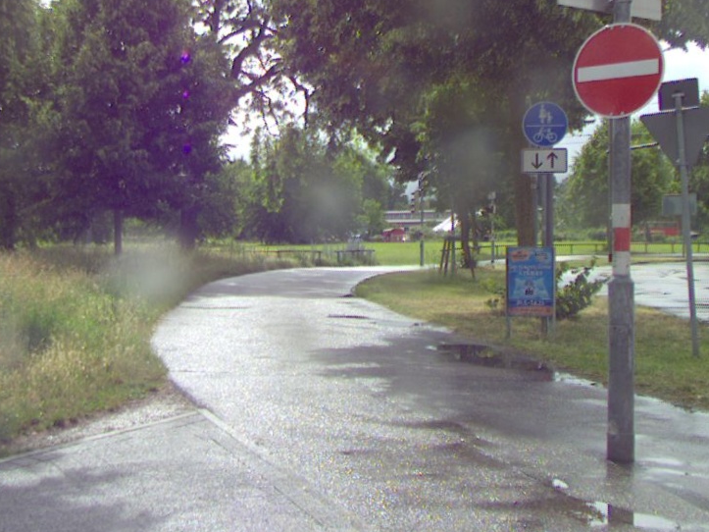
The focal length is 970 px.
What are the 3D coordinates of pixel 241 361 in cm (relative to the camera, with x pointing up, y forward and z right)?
(-100, 1050, -124)

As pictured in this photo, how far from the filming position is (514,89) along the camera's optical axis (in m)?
16.6

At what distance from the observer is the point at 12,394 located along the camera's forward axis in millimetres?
7807

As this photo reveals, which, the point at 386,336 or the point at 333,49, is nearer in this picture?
the point at 386,336

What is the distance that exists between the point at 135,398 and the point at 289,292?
13.1m

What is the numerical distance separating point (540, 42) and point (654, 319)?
4.45 metres

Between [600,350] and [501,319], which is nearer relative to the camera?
[600,350]

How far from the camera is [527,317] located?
15.7 metres

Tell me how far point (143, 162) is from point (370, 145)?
1614cm

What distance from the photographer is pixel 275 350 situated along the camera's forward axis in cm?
1158

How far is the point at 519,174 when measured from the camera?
54.7ft

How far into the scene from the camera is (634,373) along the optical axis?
33.8ft

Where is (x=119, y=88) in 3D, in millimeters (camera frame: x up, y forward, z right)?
(4646, 25830, -6413)

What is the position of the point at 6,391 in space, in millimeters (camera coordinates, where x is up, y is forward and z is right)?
(-1008, 7761, -2879)

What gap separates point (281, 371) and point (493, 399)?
214cm

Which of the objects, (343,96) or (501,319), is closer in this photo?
(343,96)

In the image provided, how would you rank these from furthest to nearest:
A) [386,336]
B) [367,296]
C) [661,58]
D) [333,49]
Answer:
1. [367,296]
2. [333,49]
3. [386,336]
4. [661,58]

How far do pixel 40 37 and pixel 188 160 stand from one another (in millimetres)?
5469

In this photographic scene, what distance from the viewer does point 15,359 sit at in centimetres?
955

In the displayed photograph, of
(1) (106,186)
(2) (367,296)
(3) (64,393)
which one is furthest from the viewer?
(1) (106,186)

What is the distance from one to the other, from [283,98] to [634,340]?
22087 mm

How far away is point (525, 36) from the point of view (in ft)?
43.7

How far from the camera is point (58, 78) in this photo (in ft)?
88.4
